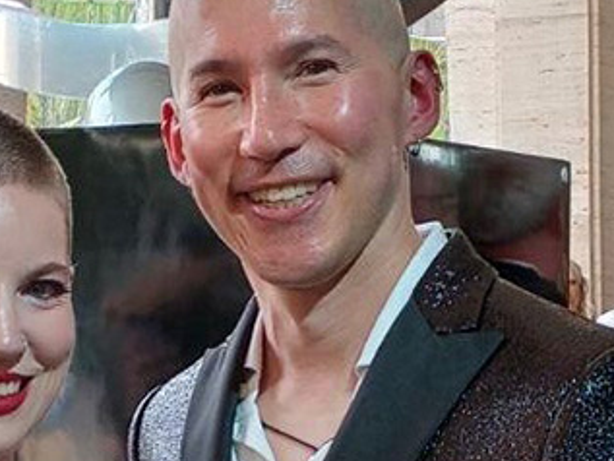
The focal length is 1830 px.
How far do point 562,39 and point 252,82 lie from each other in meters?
7.21

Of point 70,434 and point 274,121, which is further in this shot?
point 70,434

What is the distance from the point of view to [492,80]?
9.20m

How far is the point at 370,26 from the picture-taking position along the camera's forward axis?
1.54m

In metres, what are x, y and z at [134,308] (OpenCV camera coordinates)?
(-0.23, 0.10, 2.40)

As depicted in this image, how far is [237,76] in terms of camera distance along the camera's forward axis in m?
1.53

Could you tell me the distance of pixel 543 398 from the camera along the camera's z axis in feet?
4.74

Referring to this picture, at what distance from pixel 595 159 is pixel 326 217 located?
7.11 m

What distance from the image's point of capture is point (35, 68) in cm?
296

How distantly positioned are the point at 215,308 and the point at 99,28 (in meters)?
0.70

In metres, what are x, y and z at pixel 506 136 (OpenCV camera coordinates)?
(0.93, -0.44, 8.70)

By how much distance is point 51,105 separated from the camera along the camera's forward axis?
14.8 feet

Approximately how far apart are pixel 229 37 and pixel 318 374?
31cm

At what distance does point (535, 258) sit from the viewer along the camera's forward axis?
118 inches

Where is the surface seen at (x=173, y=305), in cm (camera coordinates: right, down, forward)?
(-18, 10, 240)

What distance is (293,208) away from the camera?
152cm

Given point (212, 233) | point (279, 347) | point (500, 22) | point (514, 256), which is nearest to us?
point (279, 347)

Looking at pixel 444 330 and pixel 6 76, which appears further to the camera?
pixel 6 76

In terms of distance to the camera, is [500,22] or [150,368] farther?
[500,22]

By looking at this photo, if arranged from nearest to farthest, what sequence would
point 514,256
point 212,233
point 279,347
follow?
point 279,347 → point 212,233 → point 514,256

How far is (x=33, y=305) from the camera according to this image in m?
1.34

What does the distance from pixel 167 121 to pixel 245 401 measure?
269mm

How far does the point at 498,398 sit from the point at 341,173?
0.22 metres
